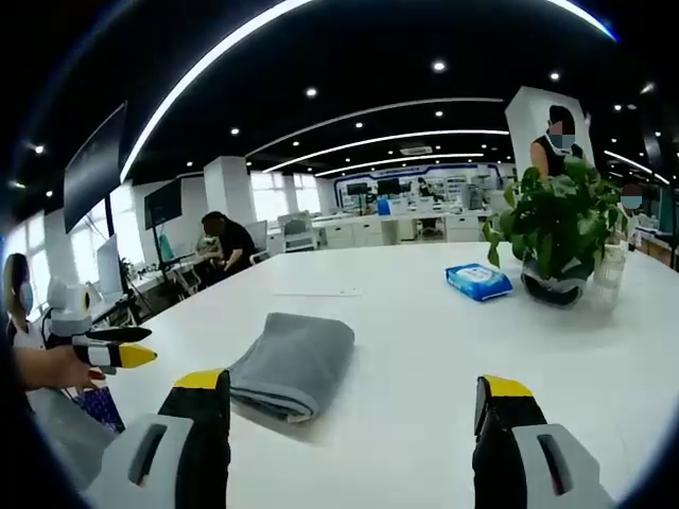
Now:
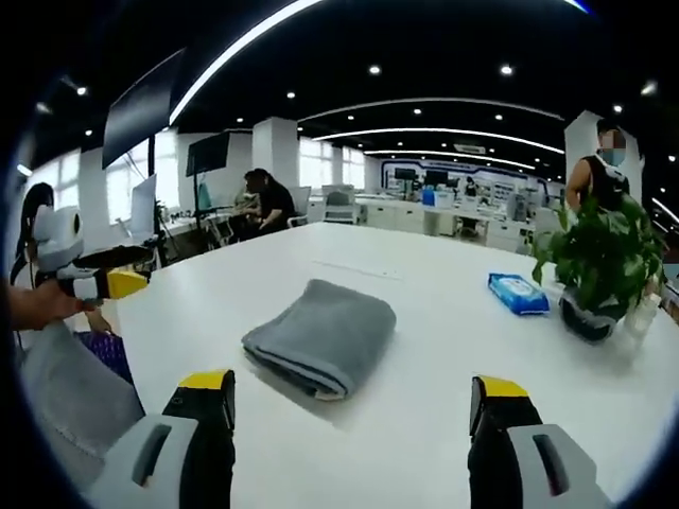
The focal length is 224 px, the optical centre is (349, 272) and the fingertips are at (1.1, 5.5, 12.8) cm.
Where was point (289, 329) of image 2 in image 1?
[255, 364]
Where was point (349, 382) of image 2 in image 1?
[314, 403]
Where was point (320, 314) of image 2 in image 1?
[282, 344]
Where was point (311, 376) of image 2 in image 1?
[280, 404]
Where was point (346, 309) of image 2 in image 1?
[305, 335]
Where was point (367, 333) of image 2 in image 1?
[327, 354]
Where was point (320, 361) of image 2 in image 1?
[287, 387]
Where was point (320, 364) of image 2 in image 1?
[287, 390]
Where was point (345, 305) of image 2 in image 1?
[303, 332]
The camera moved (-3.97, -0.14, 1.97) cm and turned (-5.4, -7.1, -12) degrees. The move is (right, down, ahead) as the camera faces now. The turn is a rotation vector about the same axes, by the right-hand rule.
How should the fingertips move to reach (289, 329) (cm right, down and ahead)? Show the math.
Same point in image 1: (255, 364)
Lens distortion: too large to triangulate
Depth by eye ≈ 29.2 cm
Right of the camera ≈ -8.3 cm
Down from the camera ≈ 7.8 cm
Offset = (right, down, depth) − fingertips = (-8.3, 7.8, 29.2) − (1.1, 5.5, 12.8) = (-9.4, 2.3, 16.4) cm
Between the fingers? no
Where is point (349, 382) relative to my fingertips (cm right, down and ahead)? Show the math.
Same point in image 1: (314, 403)
Lens distortion: too large to triangulate
Depth by eye ≈ 21.9 cm
Right of the camera ≈ 0.0 cm
Down from the camera ≈ 11.7 cm
Offset = (right, down, depth) − fingertips = (0.0, 11.7, 21.9) − (1.1, 5.5, 12.8) = (-1.1, 6.2, 9.1) cm
Between the fingers? no
